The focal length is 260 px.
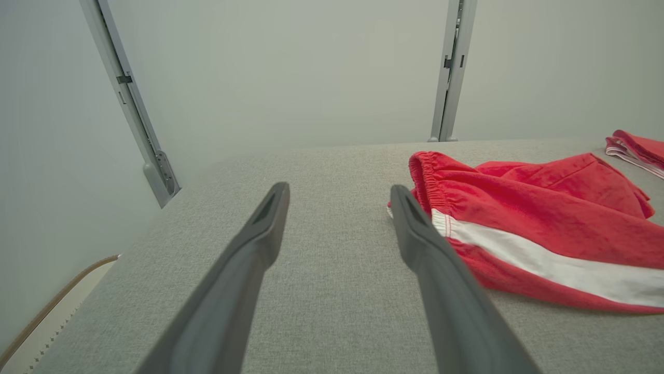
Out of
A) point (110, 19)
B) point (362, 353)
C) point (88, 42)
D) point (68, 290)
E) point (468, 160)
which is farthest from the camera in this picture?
point (110, 19)

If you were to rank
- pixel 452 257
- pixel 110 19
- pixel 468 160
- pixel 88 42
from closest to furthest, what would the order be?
pixel 452 257 → pixel 468 160 → pixel 88 42 → pixel 110 19

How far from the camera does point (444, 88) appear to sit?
2.662 ft

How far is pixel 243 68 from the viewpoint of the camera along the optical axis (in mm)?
782

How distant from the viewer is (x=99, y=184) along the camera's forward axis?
614mm

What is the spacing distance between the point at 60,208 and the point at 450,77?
1.065 m

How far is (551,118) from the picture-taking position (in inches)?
33.47

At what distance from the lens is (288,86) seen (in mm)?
809

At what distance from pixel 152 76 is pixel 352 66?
0.634 metres

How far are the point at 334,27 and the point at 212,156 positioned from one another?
23.68 inches

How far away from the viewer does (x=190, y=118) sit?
2.813 feet

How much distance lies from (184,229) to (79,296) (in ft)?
1.419

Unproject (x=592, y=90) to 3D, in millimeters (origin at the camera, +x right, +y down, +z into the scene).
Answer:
(870, -292, 801)

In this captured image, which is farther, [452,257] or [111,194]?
[111,194]

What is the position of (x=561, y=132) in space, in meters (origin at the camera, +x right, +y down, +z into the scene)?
(0.819, -0.162, 0.874)

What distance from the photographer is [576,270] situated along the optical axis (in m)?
0.215

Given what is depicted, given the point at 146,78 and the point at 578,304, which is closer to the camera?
the point at 578,304

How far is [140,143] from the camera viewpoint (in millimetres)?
782

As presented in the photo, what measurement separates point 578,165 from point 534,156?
21.1cm

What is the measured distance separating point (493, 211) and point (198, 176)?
470 millimetres

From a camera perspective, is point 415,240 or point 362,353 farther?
point 362,353

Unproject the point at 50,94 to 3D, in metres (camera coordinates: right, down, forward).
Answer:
(-0.589, -0.174, 0.498)

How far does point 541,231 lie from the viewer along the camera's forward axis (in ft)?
0.771
